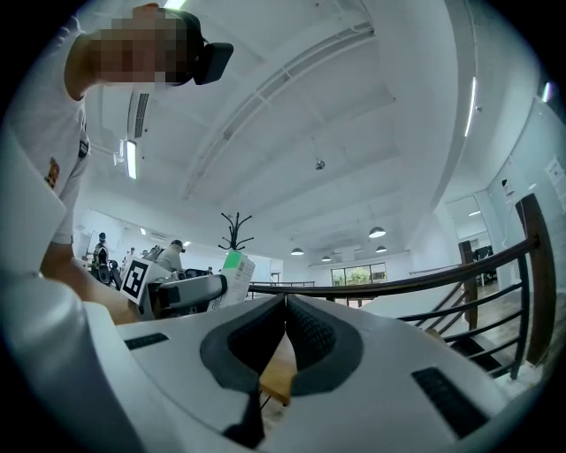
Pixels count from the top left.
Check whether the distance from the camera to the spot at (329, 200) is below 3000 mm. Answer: nope
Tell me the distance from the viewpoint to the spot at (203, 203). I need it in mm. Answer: 4898 mm
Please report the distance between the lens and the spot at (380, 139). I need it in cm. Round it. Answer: 255 cm
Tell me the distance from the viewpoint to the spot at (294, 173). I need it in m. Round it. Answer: 3.87 m
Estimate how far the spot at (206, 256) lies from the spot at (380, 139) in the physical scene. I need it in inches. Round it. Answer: 355 in
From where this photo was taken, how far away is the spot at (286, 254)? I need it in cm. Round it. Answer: 742 cm
